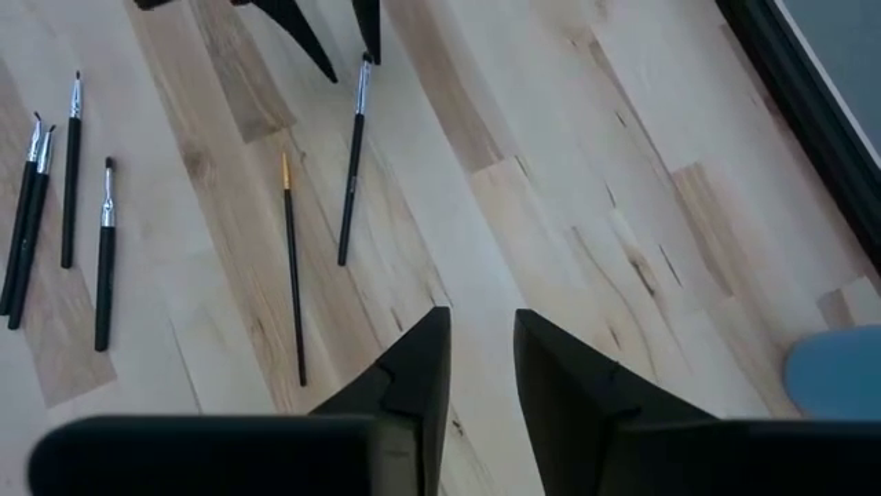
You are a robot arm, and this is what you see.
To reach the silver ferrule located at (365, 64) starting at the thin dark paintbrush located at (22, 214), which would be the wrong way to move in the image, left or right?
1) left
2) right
1
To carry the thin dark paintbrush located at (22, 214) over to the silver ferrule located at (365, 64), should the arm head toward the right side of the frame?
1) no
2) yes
2
